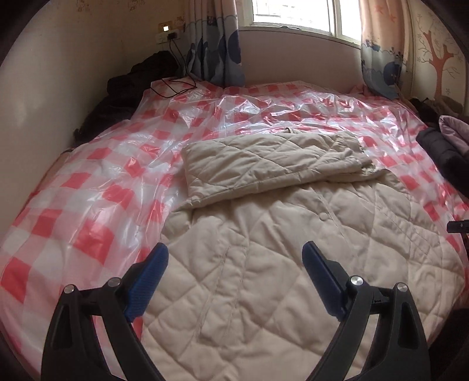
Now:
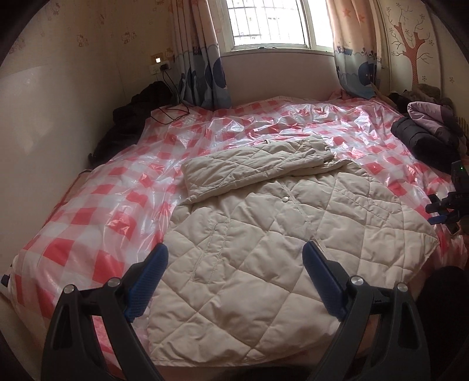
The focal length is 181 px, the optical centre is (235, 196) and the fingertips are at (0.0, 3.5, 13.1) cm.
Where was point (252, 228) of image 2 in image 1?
[284, 262]
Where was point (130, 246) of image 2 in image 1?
[105, 271]
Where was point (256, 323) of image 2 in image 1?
out of view
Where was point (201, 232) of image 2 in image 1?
[207, 261]
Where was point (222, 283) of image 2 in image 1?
[240, 349]
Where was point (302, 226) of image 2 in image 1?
[350, 264]
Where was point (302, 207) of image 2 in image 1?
[346, 232]
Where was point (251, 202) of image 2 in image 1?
[279, 217]
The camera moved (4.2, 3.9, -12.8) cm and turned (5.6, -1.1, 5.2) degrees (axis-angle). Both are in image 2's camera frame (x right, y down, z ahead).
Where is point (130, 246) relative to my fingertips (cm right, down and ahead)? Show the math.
Same point in image 1: (105, 271)
Lens distortion: too large to triangulate
Depth ≈ 29.4 cm
Right of the camera ≈ -20.0 cm
Down from the camera ≈ 9.4 cm
Offset = (right, down, depth) − fingertips = (-20.0, 9.4, 29.4) − (0.0, 3.5, 13.1) = (-20.0, 5.9, 16.3) cm
Between the fingers? no
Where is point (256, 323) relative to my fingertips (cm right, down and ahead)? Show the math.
Same point in image 1: out of view, so can't triangulate
Depth ≈ 18.4 cm
Right of the camera ≈ 2.6 cm
Down from the camera ≈ 15.8 cm
Offset = (right, down, depth) − fingertips = (2.6, 15.8, 18.4) − (0.0, 3.5, 13.1) = (2.6, 12.3, 5.3) cm
Between the fingers? no
